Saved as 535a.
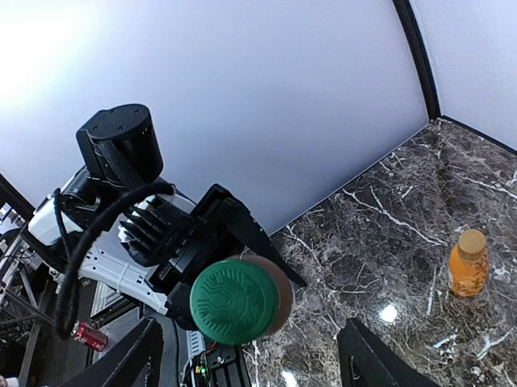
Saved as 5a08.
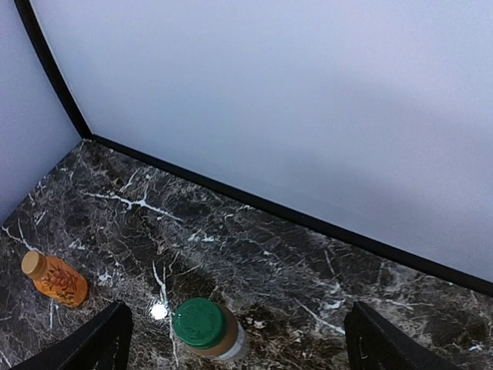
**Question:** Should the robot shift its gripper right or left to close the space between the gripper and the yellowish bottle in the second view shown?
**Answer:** left

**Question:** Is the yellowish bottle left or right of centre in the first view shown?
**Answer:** right

